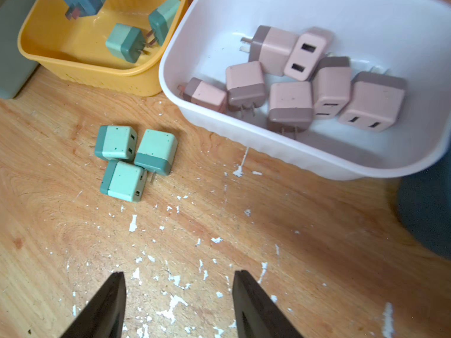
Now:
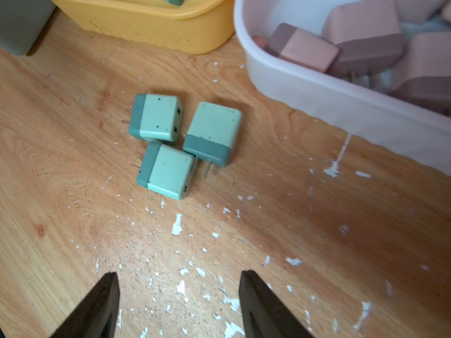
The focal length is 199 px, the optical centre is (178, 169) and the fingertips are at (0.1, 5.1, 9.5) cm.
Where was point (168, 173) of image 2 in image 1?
[123, 181]
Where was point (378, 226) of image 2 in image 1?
[268, 207]
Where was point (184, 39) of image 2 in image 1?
[134, 87]
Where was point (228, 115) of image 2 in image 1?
[164, 137]
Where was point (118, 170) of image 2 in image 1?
[87, 185]
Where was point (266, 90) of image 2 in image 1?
[191, 120]
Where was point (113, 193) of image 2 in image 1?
[83, 204]
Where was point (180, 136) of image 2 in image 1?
[133, 155]
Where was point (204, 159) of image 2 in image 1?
[150, 170]
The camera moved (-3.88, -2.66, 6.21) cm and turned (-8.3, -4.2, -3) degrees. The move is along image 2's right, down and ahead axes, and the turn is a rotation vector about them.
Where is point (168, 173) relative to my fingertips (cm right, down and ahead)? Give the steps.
Match in image 1: (123, 181)
Lens distortion: small
Without the rotation = (123, 181) rotated by (8.3, 4.2, 3) degrees = (139, 150)
Shift in x = 139 - 168 = -29 px
Pixels from centre = 139 - 178 = -39 px
Depth = (focal length · move right - pixels from centre · move ahead) / shift = (199 · (-3.88) - (-39) · 6.21) / (-29) = (-772.12 - (-242.19)) / (-29) = -529.93 / (-29) = 18.3 cm
Right of the camera = (x - centre x) · depth / focal length = (168 - 178) · 18.3 / 199 = -0.9 cm
Down from the camera = (y - centre y) · depth / focal length = (173 - 169) · 18.3 / 199 = 0.4 cm
Offset = (right, down, depth) - fingertips = (-0.9, 0.4, 18.3) - (0.1, 5.1, 9.5) = (-1.0, -4.7, 8.8) cm
Between the fingers? no
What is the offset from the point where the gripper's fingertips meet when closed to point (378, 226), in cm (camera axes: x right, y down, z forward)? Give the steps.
Match in image 1: (268, 207)
Lens distortion: small
Without the rotation = (268, 207) rotated by (8.3, 4.2, 3) degrees = (283, 184)
Shift in x = 283 - 378 = -95 px
Pixels from centre = 283 - 178 = 105 px
Depth = (focal length · move right - pixels from centre · move ahead) / shift = (199 · (-3.88) - 105 · 6.21) / (-95) = (-772.12 - 652.05) / (-95) = -1424.17 / (-95) = 15.0 cm
Right of the camera ≈ 15.2 cm
Down from the camera ≈ 4.1 cm
Offset = (right, down, depth) - fingertips = (15.2, 4.1, 15.0) - (0.1, 5.1, 9.5) = (15.1, -1.0, 5.5) cm
Between the fingers? no
